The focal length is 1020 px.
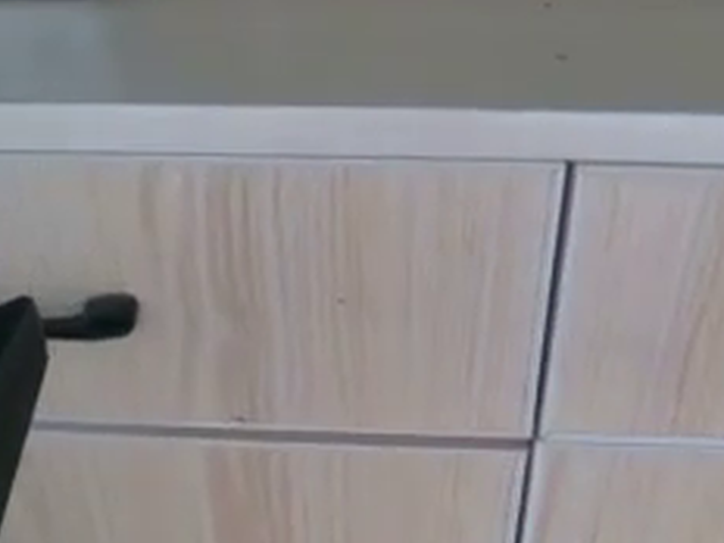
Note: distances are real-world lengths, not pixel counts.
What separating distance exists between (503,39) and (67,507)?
0.917 feet

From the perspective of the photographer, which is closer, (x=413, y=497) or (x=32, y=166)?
(x=32, y=166)

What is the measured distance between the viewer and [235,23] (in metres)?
0.408

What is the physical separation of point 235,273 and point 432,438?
0.115 metres

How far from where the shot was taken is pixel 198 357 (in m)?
0.407

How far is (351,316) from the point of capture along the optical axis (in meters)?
0.393

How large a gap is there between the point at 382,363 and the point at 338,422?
3.7 cm

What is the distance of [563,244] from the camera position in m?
0.371

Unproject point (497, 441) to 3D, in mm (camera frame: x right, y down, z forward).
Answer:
(58, 74, 432)

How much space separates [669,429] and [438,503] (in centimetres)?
10.6

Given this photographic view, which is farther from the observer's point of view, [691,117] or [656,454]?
[656,454]

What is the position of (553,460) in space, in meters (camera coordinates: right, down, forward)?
(0.083, 0.083, 0.435)

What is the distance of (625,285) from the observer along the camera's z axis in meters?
0.381

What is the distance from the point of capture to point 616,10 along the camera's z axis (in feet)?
1.371

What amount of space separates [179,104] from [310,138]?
0.046 meters

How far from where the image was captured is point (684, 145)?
1.136 ft

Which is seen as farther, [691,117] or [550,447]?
[550,447]

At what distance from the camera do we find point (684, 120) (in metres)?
0.343

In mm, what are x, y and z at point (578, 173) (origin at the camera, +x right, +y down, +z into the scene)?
(75, -33, 354)

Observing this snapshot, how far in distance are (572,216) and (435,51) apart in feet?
0.266

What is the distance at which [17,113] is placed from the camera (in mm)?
351
